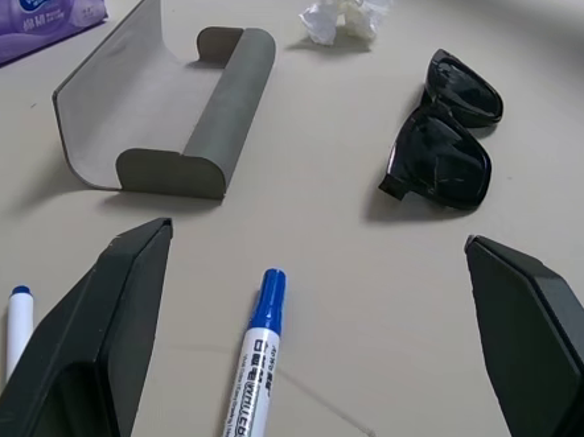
Give the depth of the spot at column 490, row 176 relative to the camera. [metres] Answer in JSON.
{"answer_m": 0.286}
Is the spot at column 580, row 281 more distant from the camera than 0.1 m? Answer in JSON.
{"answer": true}
Of the spot at column 504, row 314 and the spot at column 46, row 383, which is a longer way from the camera? Answer in JSON.
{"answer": "spot at column 504, row 314"}
Length of the straight line joining the spot at column 580, row 0 and the spot at column 46, row 383 (metres)? Answer in JSON.
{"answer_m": 0.545}
Depth-wise, the spot at column 48, row 372 or the spot at column 350, row 366: which comes first? Answer in JSON.
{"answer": "spot at column 48, row 372"}
How far is the spot at column 48, row 372 to the spot at column 504, row 314 (metres)? Answer in JSON.
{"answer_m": 0.086}
